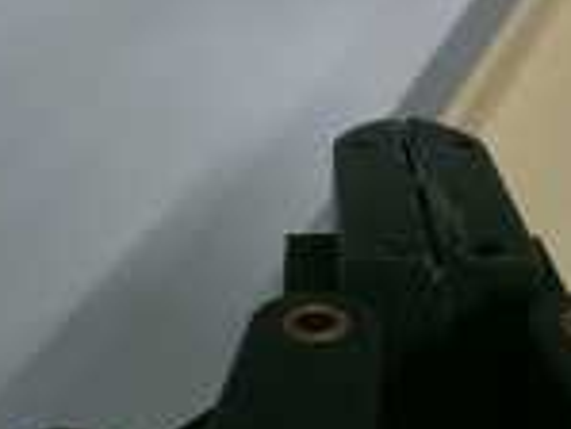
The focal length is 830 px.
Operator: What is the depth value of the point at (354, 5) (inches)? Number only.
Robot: 6.1
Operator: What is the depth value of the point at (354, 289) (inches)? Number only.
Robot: 3.0
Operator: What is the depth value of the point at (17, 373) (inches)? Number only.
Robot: 4.6
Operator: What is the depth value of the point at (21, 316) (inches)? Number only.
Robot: 4.7
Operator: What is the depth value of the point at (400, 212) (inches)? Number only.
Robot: 3.3
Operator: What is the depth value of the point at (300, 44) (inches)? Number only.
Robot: 5.8
